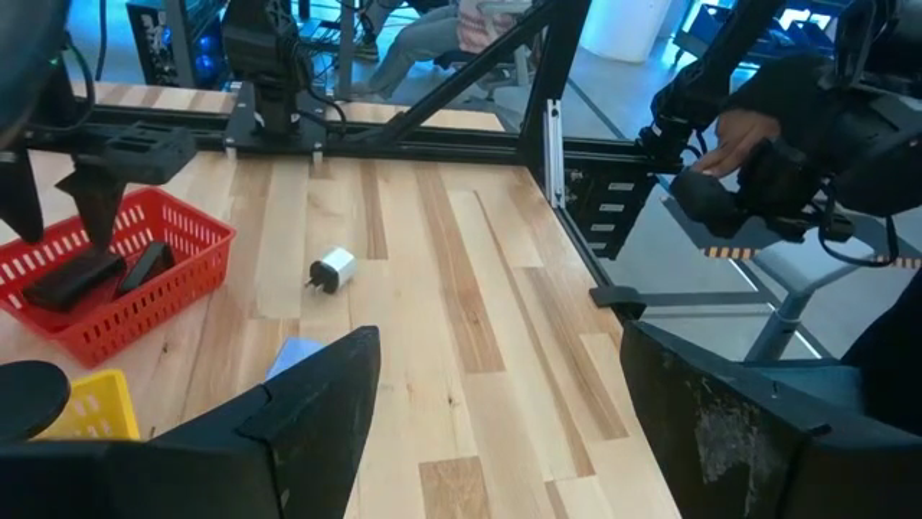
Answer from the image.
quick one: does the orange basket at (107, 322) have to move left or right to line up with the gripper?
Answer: right
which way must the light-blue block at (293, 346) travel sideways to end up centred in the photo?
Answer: right
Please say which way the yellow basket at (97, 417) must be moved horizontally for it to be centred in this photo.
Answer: right
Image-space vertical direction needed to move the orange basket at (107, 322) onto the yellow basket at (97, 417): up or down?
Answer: down
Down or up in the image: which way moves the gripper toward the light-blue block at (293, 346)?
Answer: down
